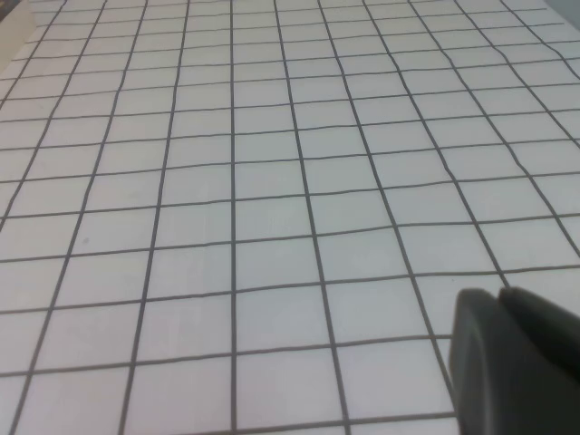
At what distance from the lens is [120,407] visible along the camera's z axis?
246mm

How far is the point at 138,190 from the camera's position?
14.24 inches

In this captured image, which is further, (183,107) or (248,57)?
(248,57)

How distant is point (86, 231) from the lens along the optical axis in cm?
33.4

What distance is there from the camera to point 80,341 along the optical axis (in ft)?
0.898

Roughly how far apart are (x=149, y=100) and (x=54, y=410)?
10.85 inches

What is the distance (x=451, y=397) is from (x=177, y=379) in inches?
4.86

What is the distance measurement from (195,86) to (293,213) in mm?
186

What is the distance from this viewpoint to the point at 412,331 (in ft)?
0.880

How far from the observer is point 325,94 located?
443mm

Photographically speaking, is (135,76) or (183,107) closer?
(183,107)

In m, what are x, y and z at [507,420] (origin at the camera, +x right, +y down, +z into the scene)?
(0.027, 0.024, 0.067)

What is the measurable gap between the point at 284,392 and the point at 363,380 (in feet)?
0.120

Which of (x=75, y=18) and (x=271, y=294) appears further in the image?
(x=75, y=18)

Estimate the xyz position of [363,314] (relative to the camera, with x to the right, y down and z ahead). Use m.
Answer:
(0.041, 0.046, 0.277)

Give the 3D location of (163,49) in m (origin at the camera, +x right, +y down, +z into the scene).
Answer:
(-0.113, -0.165, 0.521)

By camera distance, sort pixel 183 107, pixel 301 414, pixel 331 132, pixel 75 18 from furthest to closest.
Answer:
1. pixel 75 18
2. pixel 183 107
3. pixel 331 132
4. pixel 301 414

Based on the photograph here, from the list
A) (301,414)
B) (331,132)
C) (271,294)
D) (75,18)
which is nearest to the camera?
(301,414)

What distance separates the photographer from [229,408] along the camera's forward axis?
0.795 feet

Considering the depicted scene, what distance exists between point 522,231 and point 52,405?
26.2 cm

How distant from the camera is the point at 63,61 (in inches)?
20.09

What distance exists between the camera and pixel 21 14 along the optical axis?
537 mm

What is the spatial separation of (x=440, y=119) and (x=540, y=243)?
0.446 ft
